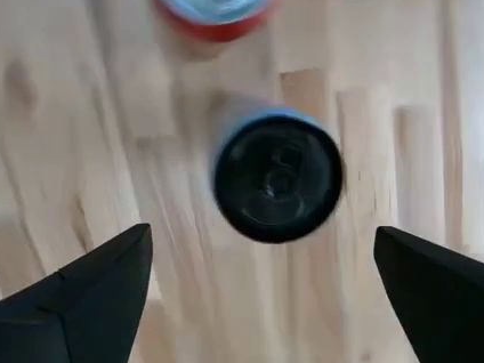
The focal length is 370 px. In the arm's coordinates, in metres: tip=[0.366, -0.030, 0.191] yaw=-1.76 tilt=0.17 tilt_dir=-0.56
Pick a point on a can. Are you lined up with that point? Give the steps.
Can: pixel (277, 176)
Going straight down, the gripper lands at: (257, 200)
Error right in the image ~ 0.008 m
Error up in the image ~ 0.010 m
Image right, in the arm's axes = (cos(yaw), sin(yaw)) = (cos(-1.76), sin(-1.76)) = (-0.188, -0.982)
Image up, in the arm's axes = (-sin(yaw), cos(yaw)) = (0.982, -0.188)
Move = error right * image right + error up * image up = 0.008 * (-0.188, -0.982) + 0.010 * (0.982, -0.188) = (0.008, -0.010) m
New position = tip + move = (0.366, -0.030) + (0.008, -0.010) = (0.374, -0.040) m
Length of the move = sqrt(0.008**2 + (-0.010)**2) = 0.013 m
Lined up (within 0.02 m)? 0.013 < 0.02, so yes
